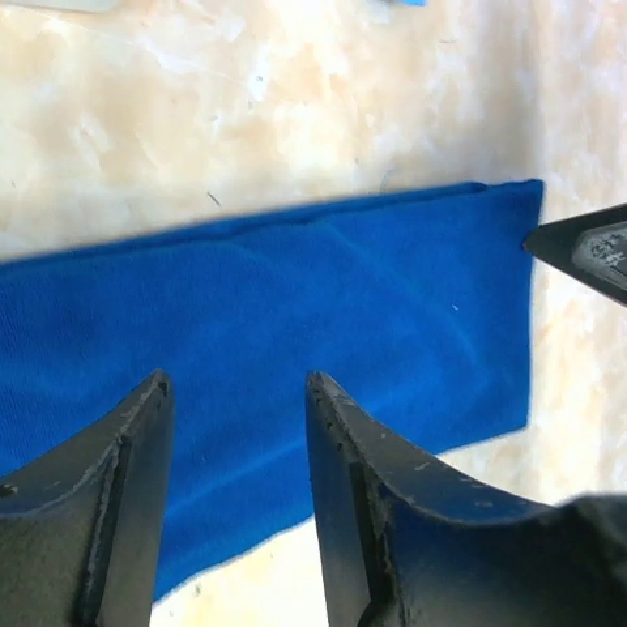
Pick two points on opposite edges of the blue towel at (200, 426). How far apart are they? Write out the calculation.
Physical span ≈ 14.6 cm
Opposite edges: (163, 234), (226, 558)
Span in the image = √((226 - 163)² + (558 - 234)²) = 330 px
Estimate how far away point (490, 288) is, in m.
0.33
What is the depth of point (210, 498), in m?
0.24
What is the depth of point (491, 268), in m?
0.33
